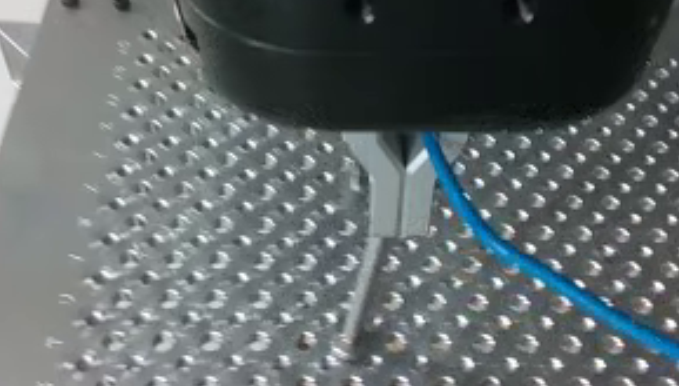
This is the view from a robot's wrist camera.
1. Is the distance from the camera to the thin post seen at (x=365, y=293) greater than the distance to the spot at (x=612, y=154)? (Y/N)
N.
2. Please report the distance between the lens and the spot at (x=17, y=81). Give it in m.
It's about 0.425 m away.
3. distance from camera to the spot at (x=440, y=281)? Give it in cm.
33.7 cm.
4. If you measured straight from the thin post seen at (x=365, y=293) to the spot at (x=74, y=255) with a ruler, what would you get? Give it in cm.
Roughly 14.1 cm in a straight line.
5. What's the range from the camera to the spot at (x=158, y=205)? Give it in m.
Roughly 0.348 m from the viewpoint.
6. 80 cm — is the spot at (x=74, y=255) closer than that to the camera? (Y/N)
Y.
